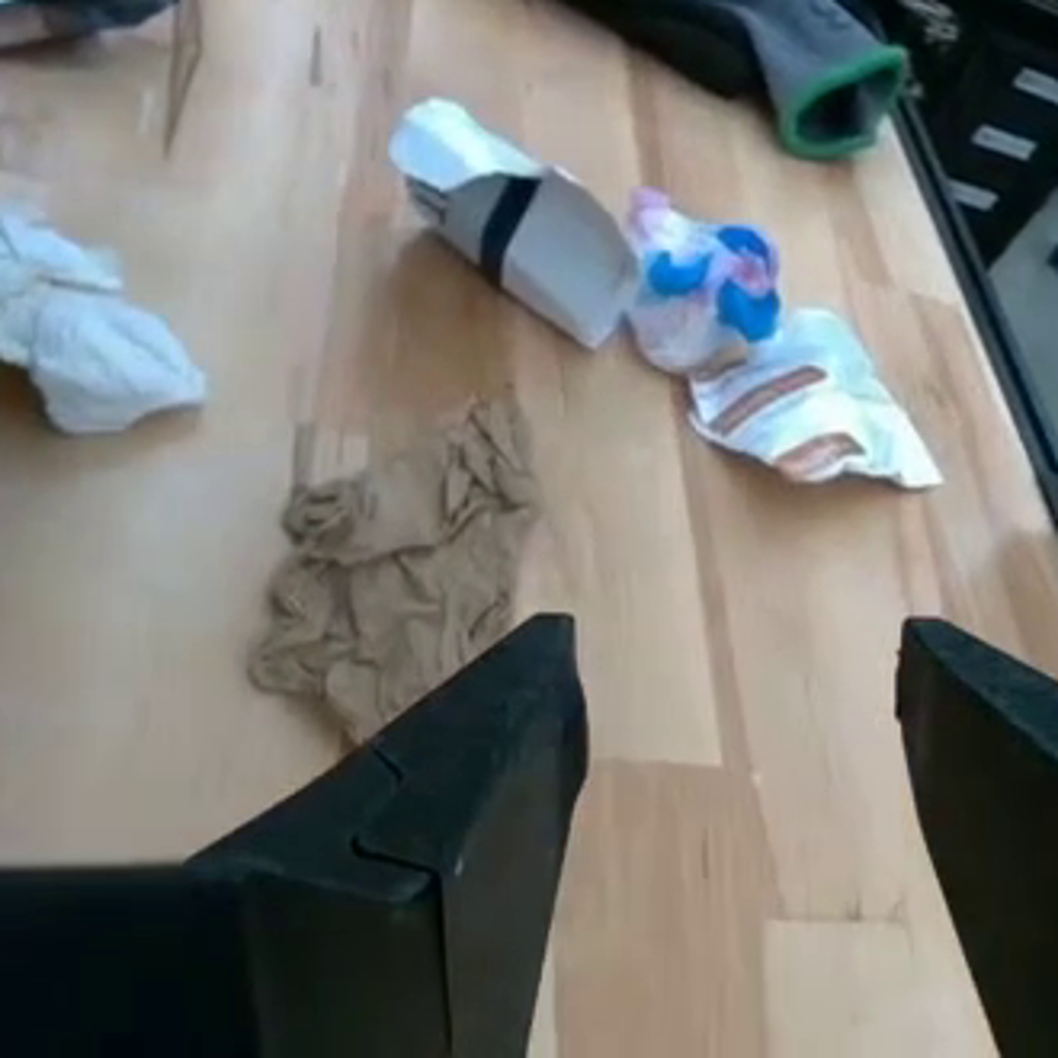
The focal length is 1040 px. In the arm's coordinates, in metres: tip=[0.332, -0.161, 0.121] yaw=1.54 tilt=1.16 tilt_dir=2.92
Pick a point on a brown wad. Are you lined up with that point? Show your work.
Brown wad: pixel (389, 546)
Going straight down, the gripper lands at: (450, 1017)
Offset right in the picture ≈ -0.031 m
Offset up in the picture ≈ 0.092 m
Picture right, in the arm's axes = (cos(yaw), sin(yaw)) = (cos(1.54), sin(1.54)) = (0.031, 1.000)
Picture up, in the arm's axes = (-sin(yaw), cos(yaw)) = (-1.000, 0.031)
Move = offset right × picture right + offset up × picture up = -0.031 × (0.031, 1.000) + 0.092 × (-1.000, 0.031) = (-0.093, -0.028) m
Goal = tip + move = (0.332, -0.161) + (-0.093, -0.028) = (0.239, -0.189) m
Distance to move = √((-0.093)² + (-0.028)²) = 0.097 m
Lined up (within 0.02 m)? 0.097 ≥ 0.02, so no
